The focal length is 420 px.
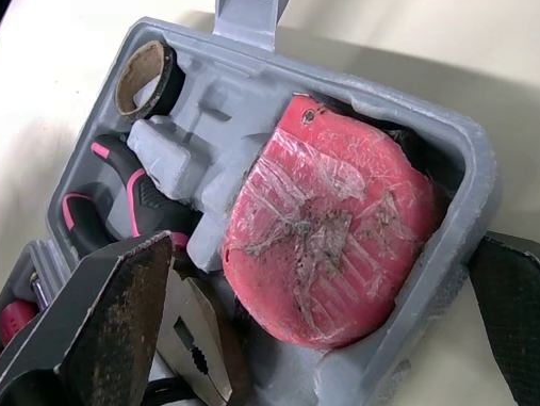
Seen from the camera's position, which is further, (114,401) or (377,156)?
(377,156)

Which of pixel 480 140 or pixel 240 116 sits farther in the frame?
pixel 240 116

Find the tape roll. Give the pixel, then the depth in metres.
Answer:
[147,75], 0.197 metres

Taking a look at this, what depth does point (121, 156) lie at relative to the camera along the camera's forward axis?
0.18m

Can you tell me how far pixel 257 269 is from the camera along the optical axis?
111mm

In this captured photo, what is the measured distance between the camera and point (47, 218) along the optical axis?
8.65 inches

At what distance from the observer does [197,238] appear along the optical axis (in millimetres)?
140

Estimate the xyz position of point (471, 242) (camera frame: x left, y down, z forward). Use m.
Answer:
(-0.040, 0.008, 0.081)

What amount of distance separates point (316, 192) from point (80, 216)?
0.14 m

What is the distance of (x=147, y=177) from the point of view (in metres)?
0.17

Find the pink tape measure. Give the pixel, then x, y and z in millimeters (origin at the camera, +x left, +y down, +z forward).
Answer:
(324, 230), at (-13, 7, 101)

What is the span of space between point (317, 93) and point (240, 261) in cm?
5.3

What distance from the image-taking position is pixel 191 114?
6.73 inches

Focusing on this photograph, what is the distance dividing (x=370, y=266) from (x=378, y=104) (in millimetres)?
39

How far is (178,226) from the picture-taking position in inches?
5.86

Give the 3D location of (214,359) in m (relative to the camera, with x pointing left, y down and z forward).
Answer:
(0.016, 0.045, 0.118)

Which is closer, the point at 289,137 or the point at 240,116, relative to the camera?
the point at 289,137

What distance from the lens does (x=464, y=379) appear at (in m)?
0.09
